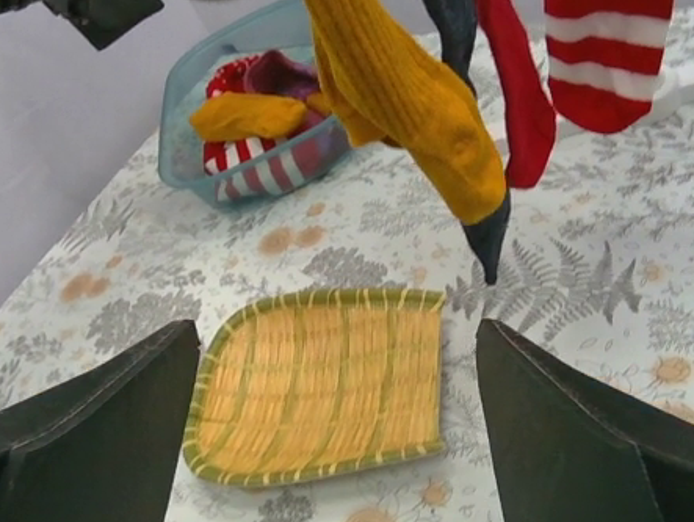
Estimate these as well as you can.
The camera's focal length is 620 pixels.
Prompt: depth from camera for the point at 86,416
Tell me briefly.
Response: From the viewpoint of this photo, the point at 86,416 is 88mm away.

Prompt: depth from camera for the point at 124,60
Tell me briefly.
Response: From the viewpoint of this photo, the point at 124,60 is 930mm away.

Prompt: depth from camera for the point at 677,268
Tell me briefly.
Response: From the viewpoint of this photo, the point at 677,268 is 441mm away.

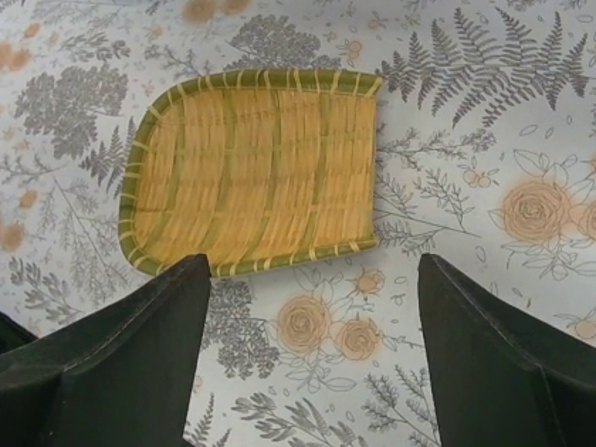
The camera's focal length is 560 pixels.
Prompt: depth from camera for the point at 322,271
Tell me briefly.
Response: From the viewpoint of this photo, the point at 322,271 is 396mm away.

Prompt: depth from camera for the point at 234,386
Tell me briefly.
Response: From the viewpoint of this photo, the point at 234,386 is 397mm away.

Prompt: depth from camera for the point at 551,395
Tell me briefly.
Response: From the viewpoint of this photo, the point at 551,395 is 66mm away.

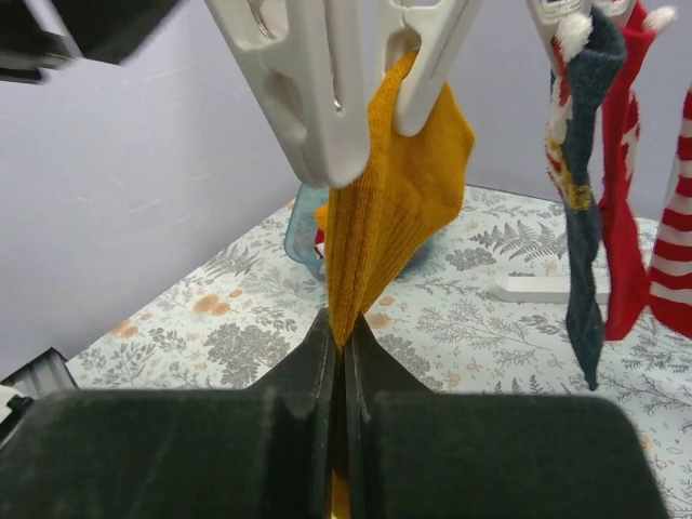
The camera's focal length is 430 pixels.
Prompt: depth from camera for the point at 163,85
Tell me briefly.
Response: From the viewpoint of this photo, the point at 163,85 is 736mm away.

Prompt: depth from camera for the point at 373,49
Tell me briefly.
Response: From the viewpoint of this photo, the point at 373,49 is 811mm away.

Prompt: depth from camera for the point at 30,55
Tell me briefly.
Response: From the viewpoint of this photo, the point at 30,55 is 130mm away.

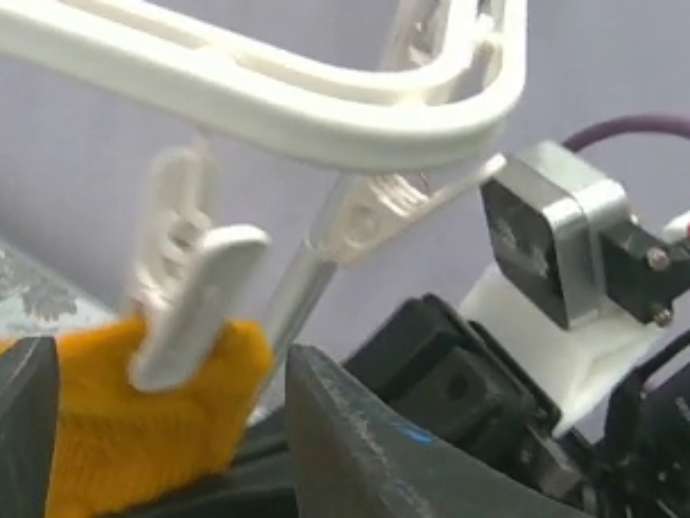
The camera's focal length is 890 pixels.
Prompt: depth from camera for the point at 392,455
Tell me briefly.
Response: From the viewpoint of this photo, the point at 392,455 is 97mm away.

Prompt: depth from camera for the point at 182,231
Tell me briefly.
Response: From the viewpoint of this photo, the point at 182,231 is 185mm away.

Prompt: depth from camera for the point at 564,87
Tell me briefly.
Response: From the viewpoint of this photo, the point at 564,87 is 586mm away.

